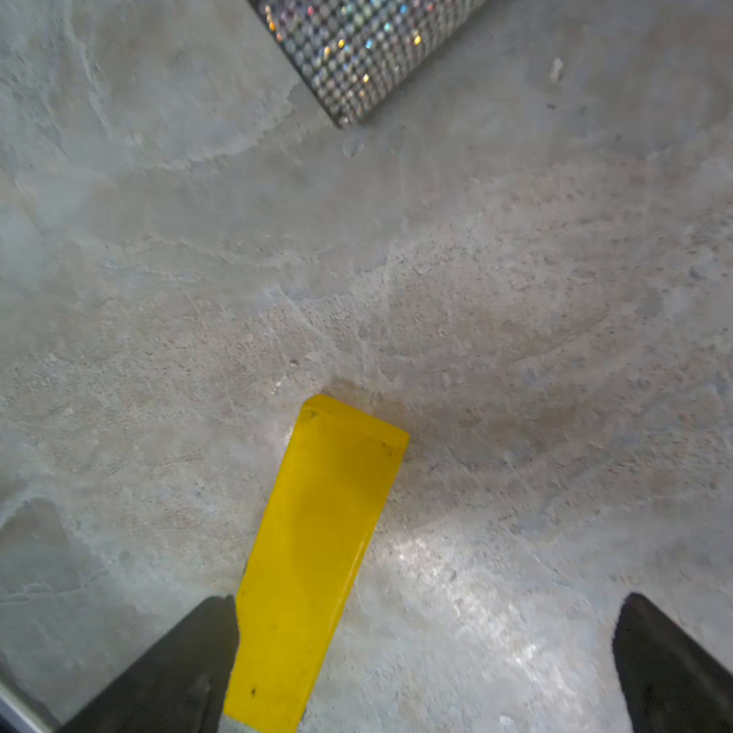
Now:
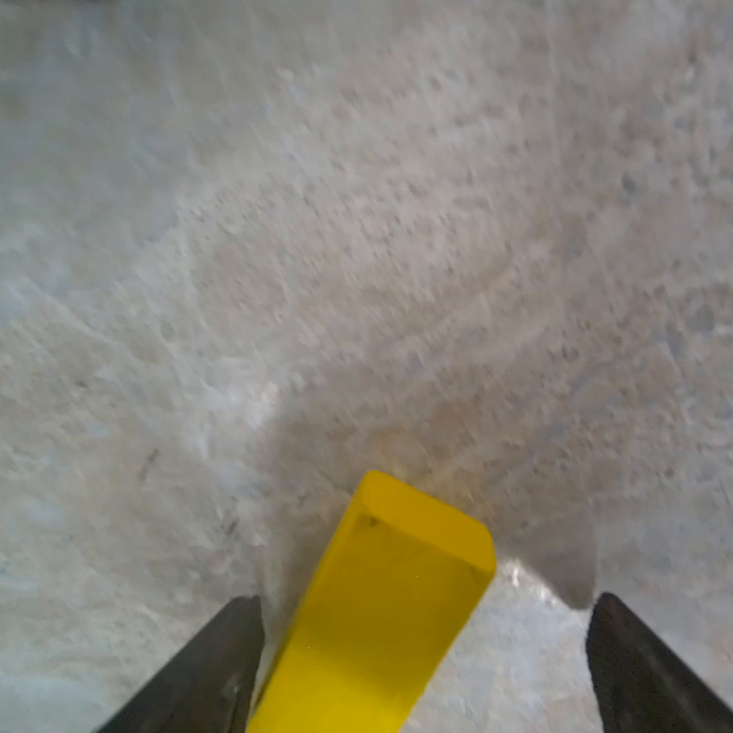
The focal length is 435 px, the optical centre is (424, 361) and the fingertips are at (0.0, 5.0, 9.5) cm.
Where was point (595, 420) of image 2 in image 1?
[658, 436]
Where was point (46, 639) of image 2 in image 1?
[214, 555]
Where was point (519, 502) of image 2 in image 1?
[594, 493]
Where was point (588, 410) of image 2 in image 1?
[653, 428]
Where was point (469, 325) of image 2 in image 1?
[573, 355]
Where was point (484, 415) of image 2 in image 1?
[576, 422]
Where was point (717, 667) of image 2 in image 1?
out of view
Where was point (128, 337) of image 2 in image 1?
[335, 333]
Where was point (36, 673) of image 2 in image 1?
[197, 583]
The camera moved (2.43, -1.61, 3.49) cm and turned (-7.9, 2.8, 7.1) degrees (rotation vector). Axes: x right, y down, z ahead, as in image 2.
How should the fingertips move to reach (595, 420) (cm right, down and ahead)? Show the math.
In image 1: (658, 436)
Lens distortion: small
Corrected for the turn = (658, 436) rotated by (7.9, -2.8, -7.1) degrees = (633, 347)
Shift in y = 347 − 420 = -73 px
Pixels from centre = 347 − 361 = -14 px
Depth = (focal length × move down − pixels from centre × move ahead) / shift = (435 × (-1.61) − (-14) × 3.49) / (-73) = (-700.35 − (-48.86)) / (-73) = -651.49 / (-73) = 8.9 cm
Right of the camera = (x − centre x) × depth / focal length = (595 − 424) × 8.9 / 435 = 3.5 cm
Down from the camera = (y − centre y) × depth / focal length = (420 − 361) × 8.9 / 435 = 1.2 cm
Offset = (right, down, depth) − fingertips = (3.5, 1.2, 8.9) − (0.0, 5.0, 9.5) = (3.5, -3.8, -0.6) cm
Would the fingertips close on that exact spot? no
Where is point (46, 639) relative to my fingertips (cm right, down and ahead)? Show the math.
In image 1: (214, 555)
Lens distortion: small
Corrected for the turn = (214, 555) rotated by (7.9, -2.8, -7.1) degrees = (221, 515)
Shift in x = 221 − 46 = 175 px
Pixels from centre = 221 − 424 = -203 px
Depth = (focal length × move right − pixels from centre × move ahead) / shift = (435 × 2.43 − (-203) × 3.49) / 175 = (1057.05 − (-708.47)) / 175 = 1765.52 / 175 = 10.1 cm
Right of the camera ≈ -8.8 cm
Down from the camera ≈ 6.0 cm
Offset = (right, down, depth) − fingertips = (-8.8, 6.0, 10.1) − (0.0, 5.0, 9.5) = (-8.8, 1.0, 0.6) cm
Would the fingertips close on that exact spot? no
